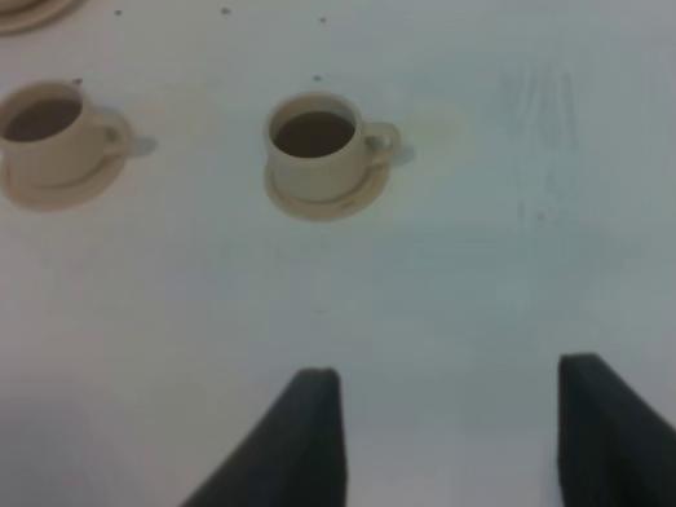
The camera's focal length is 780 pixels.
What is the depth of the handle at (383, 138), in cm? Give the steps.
Physical size ~ 2.5 cm
Edges: (383, 123), (383, 163)
Size in the image = 163 - 123 = 40 px
Distance from the camera = focal length * physical size / size in the image = 780 * 2.5 / 40 = 48.8 cm
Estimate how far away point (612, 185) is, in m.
0.465
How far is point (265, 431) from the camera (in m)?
0.095
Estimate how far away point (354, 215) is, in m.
0.461
